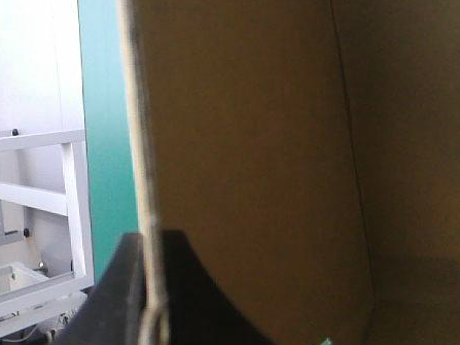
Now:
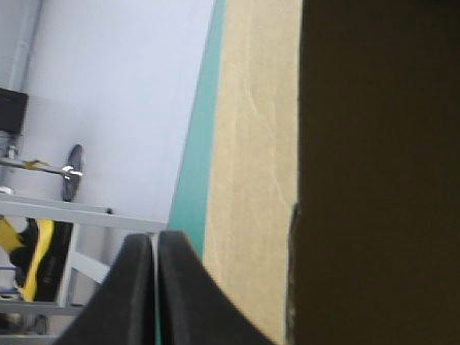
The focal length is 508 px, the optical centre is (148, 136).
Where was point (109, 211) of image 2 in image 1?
[16, 133]
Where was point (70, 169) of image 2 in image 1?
out of view
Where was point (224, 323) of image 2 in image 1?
on the gripper
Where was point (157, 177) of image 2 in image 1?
[56, 84]
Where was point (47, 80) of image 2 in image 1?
out of view
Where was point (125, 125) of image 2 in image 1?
[4, 37]
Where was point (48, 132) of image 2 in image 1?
out of view
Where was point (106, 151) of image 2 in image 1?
out of view
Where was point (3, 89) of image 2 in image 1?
out of view
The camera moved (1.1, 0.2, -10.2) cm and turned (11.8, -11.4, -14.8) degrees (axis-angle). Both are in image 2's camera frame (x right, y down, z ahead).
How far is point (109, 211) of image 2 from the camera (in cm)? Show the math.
In image 1: (16, 133)
Lens distortion: small
With the camera's turn undone = (16, 133) rotated by (-11.8, 11.4, 14.8) degrees = (110, 216)
Parallax in y = 216 − 211 = 5 px, too small to triangulate
Depth ≈ 337.4 cm
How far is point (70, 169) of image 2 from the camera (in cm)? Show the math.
In image 1: out of view, so can't triangulate
Depth ≈ 428.4 cm
